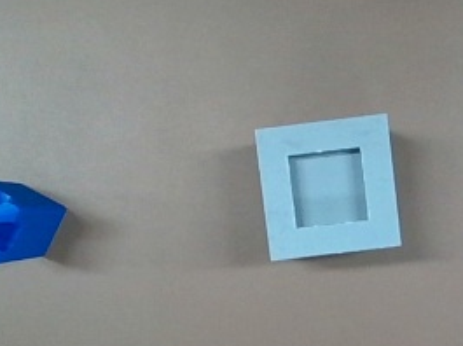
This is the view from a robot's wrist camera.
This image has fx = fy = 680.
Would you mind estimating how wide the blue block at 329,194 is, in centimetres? about 9.0 centimetres
